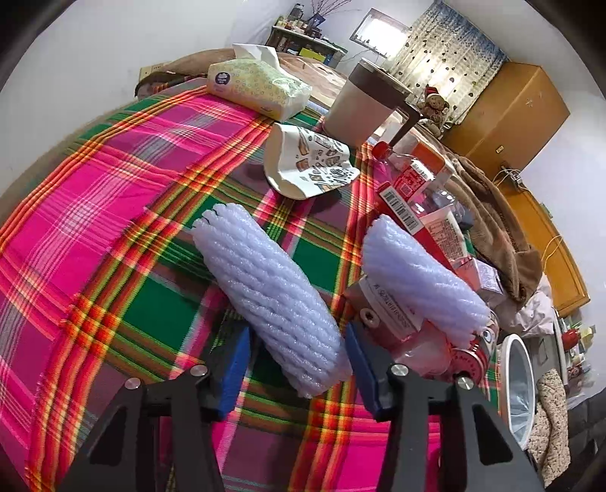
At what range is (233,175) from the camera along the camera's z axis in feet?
0.581

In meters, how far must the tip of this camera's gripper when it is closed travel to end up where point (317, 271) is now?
0.048

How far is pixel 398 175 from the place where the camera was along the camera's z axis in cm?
27.2

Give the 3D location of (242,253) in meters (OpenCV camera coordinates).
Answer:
(-0.028, -0.006, 0.110)

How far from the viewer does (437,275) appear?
0.113 meters

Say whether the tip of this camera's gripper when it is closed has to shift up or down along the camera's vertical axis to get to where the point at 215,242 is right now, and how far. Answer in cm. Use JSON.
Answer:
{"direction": "up", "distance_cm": 4.7}

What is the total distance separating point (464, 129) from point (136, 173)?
265.3 centimetres

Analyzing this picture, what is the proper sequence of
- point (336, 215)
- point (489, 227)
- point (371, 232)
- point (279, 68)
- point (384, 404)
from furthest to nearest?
point (489, 227) > point (279, 68) > point (336, 215) > point (371, 232) > point (384, 404)

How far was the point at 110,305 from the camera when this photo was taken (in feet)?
0.301

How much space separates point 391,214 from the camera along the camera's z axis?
0.184 m

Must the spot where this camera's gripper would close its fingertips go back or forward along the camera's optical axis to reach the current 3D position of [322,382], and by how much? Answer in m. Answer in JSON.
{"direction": "back", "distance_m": 0.028}

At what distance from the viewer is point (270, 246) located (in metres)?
0.117

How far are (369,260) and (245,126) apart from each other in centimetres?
21.5

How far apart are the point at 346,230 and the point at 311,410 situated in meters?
0.147

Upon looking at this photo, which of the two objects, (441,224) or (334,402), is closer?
(334,402)

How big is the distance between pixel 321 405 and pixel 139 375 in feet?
0.323

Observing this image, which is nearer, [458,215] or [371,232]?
[371,232]

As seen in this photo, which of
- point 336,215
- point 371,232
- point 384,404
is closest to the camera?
point 384,404

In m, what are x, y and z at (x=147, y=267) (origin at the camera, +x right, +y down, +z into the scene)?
(-0.087, 0.001, 0.113)

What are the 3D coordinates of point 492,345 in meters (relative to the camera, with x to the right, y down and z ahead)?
(0.165, 0.069, 0.141)

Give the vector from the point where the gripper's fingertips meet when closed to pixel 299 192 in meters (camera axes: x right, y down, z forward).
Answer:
(0.000, -0.091, 0.042)

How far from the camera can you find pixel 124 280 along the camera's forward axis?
0.102 metres

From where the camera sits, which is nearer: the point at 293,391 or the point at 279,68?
the point at 293,391

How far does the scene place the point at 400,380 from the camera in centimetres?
7.0

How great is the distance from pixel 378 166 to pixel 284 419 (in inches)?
13.40

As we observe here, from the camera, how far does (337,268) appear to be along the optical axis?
174 millimetres

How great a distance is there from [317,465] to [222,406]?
0.077 meters
